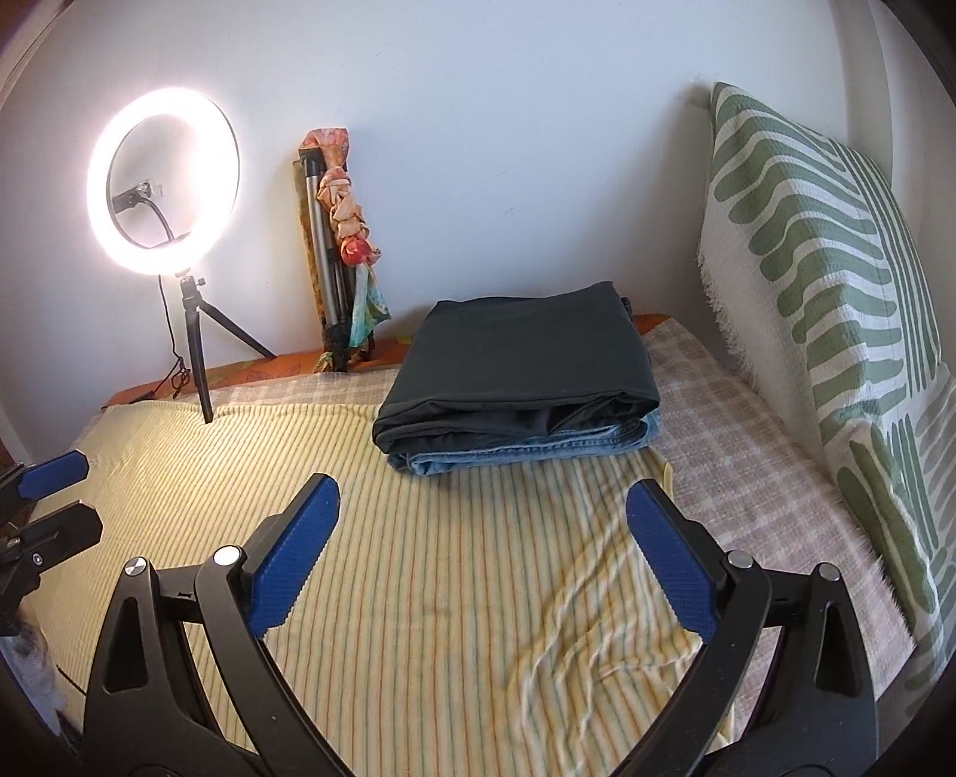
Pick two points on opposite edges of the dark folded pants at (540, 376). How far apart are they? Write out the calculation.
Actual size: about 22.3 cm
Edge pixels: (388, 394), (651, 363)
Size in pixels = sqrt((651 - 388)^2 + (394 - 363)^2) = 265 px
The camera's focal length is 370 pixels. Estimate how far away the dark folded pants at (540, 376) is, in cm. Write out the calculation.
Depth = focal length * actual size / size in pixels = 370 * 22.3 / 265 = 31.1 cm
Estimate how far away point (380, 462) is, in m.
0.335
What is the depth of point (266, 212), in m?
0.409
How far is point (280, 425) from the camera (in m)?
0.383
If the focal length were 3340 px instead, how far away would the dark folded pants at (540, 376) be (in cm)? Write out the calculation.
Depth = focal length * actual size / size in pixels = 3340 * 22.3 / 265 = 281.1 cm
